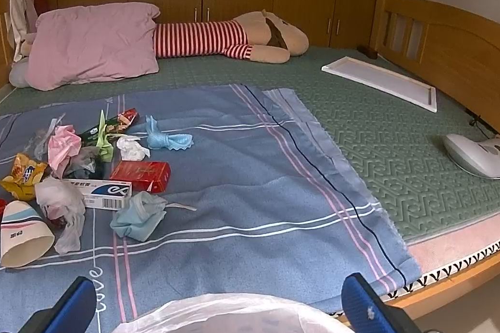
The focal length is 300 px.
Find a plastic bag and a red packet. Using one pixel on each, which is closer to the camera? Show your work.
Plastic bag: at (60, 199), depth ≈ 37.3 cm
Red packet: at (145, 175), depth ≈ 47.4 cm
Comparison: 37.3 < 47.4
Closer: plastic bag
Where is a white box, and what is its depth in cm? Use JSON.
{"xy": [100, 195], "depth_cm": 43.2}
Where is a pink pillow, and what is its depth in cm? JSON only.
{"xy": [92, 43], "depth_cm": 90.6}
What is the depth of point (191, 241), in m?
0.394
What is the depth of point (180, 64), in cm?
106.5
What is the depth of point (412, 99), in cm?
93.5
